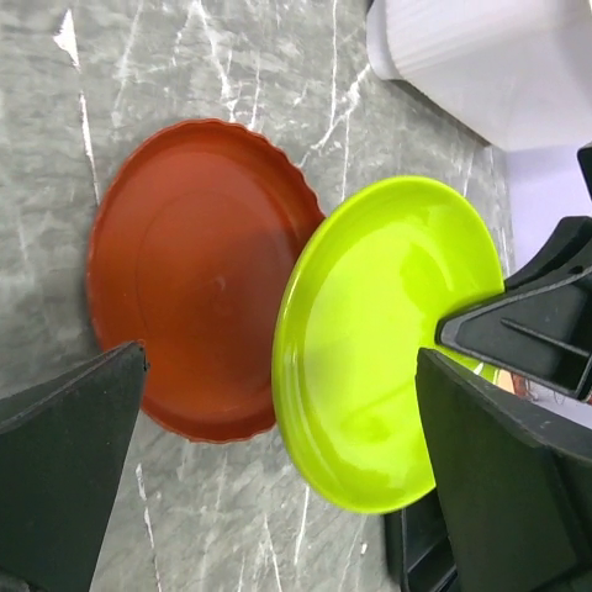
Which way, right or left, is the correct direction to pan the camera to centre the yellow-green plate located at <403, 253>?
right

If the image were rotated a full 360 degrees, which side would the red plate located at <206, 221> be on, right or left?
left

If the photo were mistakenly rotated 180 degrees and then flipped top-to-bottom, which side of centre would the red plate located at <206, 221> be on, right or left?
right

